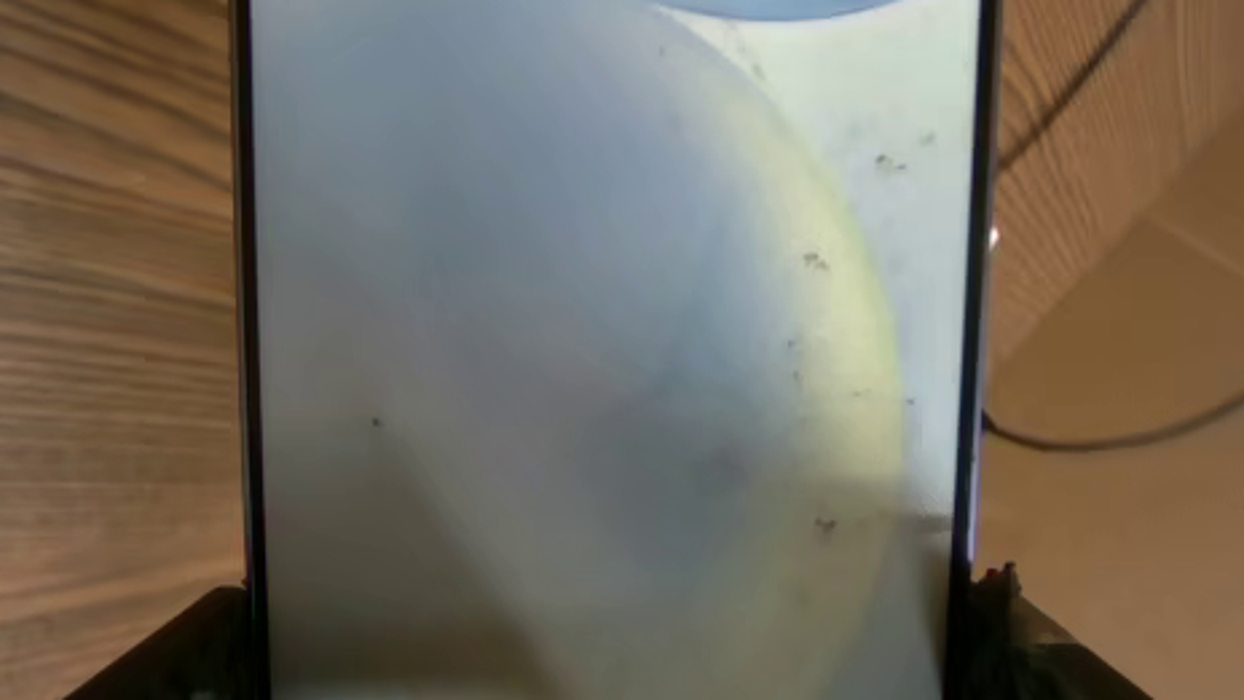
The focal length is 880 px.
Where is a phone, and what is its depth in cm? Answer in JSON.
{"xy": [617, 60], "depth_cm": 7.8}
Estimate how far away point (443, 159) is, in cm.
7.9
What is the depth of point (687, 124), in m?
0.079
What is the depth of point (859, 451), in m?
0.085
